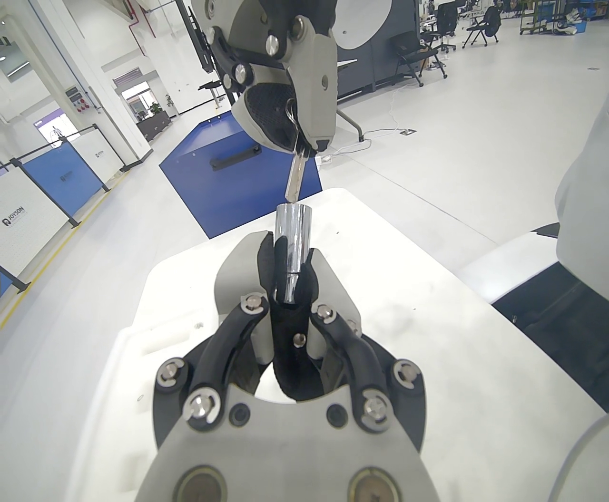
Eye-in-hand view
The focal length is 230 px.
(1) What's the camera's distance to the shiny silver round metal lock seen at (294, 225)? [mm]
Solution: 124 millimeters
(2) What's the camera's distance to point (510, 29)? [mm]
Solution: 4503 millimeters
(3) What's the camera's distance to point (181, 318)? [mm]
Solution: 410 millimeters
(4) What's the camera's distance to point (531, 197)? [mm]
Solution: 1211 millimeters
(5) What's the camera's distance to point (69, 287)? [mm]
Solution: 2054 millimeters
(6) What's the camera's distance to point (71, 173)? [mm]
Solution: 3634 millimeters
